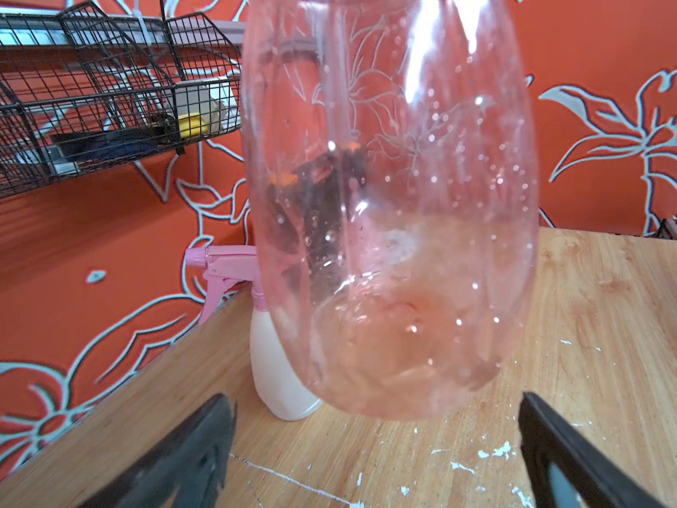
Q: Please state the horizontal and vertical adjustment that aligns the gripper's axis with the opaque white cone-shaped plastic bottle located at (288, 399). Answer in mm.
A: left 95; down 189
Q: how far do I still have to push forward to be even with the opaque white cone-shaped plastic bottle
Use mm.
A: 141
